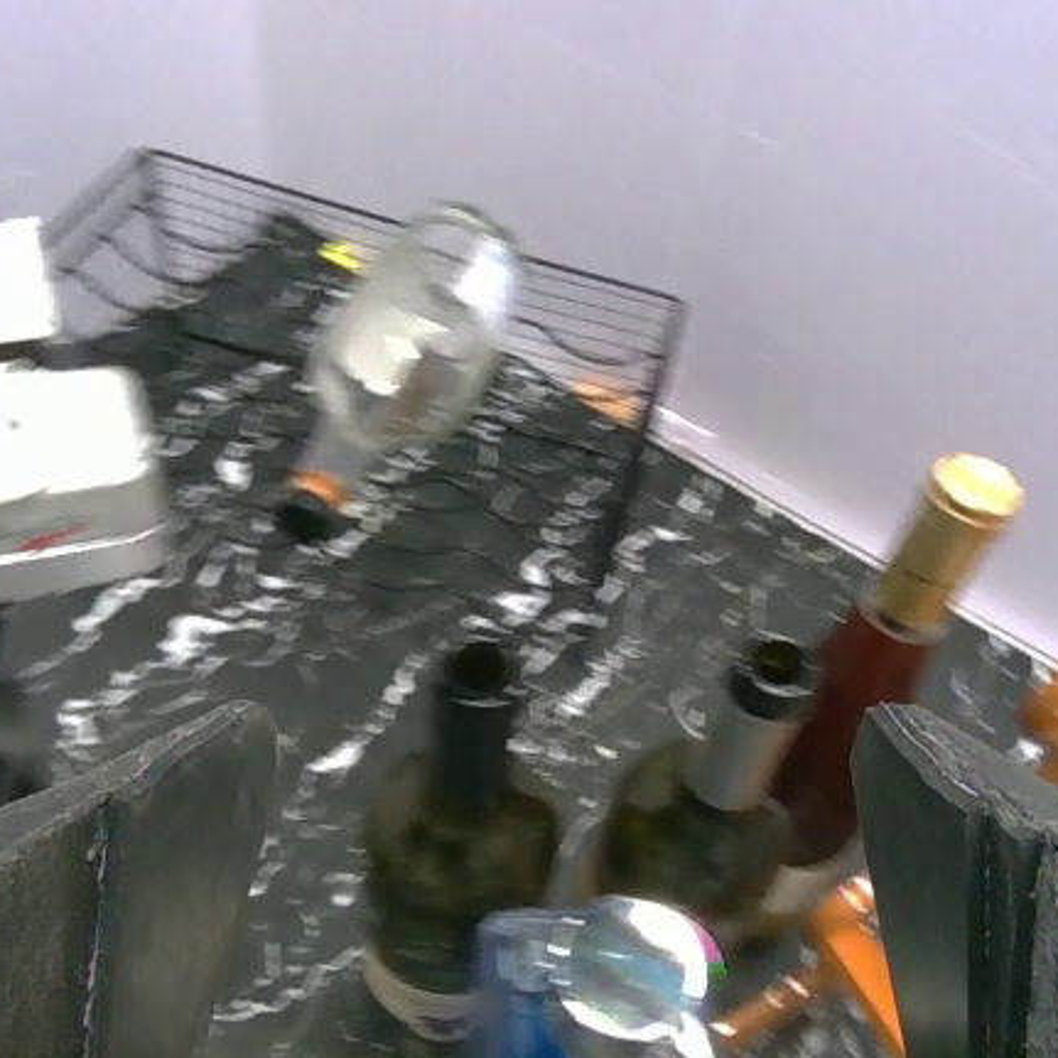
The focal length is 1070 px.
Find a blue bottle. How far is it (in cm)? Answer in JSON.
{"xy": [612, 1044], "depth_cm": 24.2}
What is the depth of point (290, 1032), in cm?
51.2
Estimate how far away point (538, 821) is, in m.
0.378
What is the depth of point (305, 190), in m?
0.906
